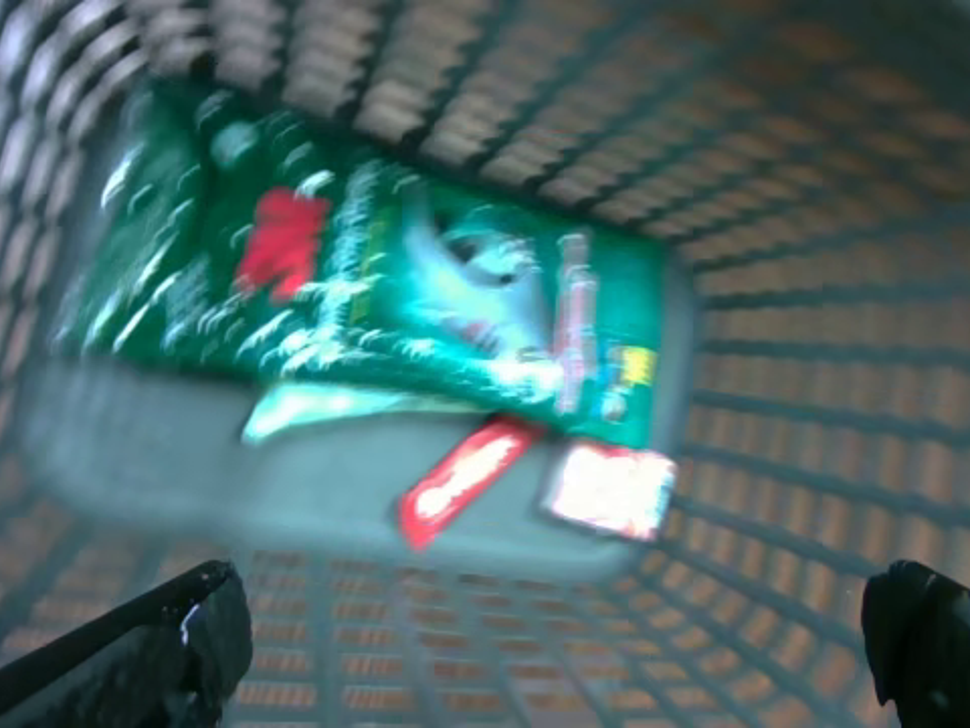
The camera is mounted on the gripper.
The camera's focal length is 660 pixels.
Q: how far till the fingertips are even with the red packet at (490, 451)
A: 25.9cm
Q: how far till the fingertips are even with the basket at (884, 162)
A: 22.2cm
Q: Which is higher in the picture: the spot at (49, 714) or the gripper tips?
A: the gripper tips
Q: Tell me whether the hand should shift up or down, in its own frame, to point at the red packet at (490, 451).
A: down
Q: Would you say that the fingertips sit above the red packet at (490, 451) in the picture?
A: no
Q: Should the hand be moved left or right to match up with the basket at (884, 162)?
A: right
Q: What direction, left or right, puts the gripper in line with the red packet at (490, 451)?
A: left
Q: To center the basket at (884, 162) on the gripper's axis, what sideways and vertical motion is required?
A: 13.8cm to the right / 2.7cm up
